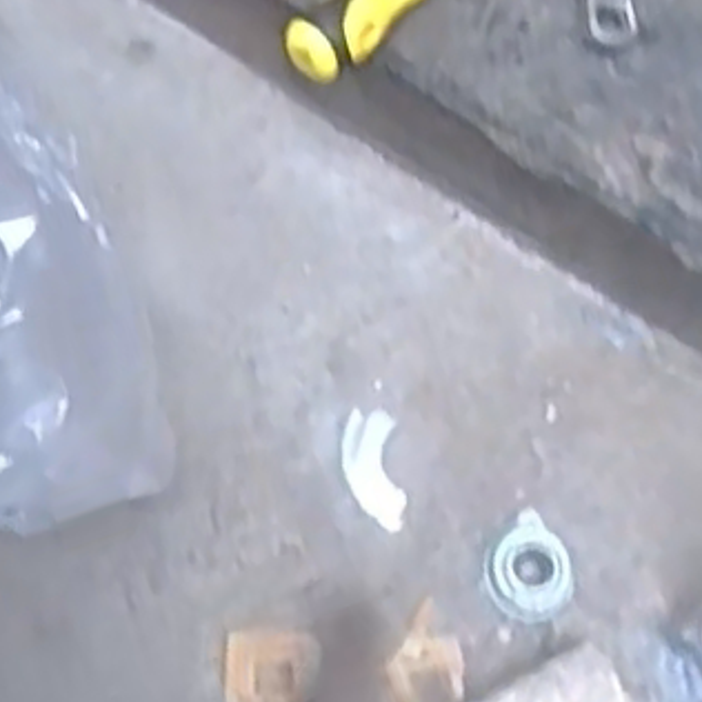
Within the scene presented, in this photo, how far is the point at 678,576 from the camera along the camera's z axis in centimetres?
60.8

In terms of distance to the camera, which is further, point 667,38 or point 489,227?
point 489,227

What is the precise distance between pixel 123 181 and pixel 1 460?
9.03 inches

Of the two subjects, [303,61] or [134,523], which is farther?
[134,523]

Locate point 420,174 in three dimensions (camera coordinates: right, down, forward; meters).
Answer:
(0.035, -0.088, 0.655)

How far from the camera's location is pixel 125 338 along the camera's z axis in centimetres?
51.5

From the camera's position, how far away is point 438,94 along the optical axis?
577 mm

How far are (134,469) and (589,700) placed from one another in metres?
0.206

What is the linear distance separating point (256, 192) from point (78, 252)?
0.179 meters

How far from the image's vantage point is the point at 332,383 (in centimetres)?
62.5

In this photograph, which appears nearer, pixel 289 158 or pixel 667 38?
pixel 667 38

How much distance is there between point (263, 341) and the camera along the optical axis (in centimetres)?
62.9

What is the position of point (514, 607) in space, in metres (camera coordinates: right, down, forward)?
(0.072, 0.113, 0.590)

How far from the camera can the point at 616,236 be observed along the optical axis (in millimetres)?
587

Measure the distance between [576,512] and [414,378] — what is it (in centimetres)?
9.6

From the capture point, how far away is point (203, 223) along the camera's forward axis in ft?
2.135

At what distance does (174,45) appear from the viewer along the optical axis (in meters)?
0.671

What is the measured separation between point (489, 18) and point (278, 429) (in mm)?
209

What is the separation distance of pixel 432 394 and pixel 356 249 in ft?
0.265

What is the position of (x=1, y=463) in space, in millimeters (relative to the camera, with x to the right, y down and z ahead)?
(-122, 39, 460)

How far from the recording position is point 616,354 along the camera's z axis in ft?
2.097
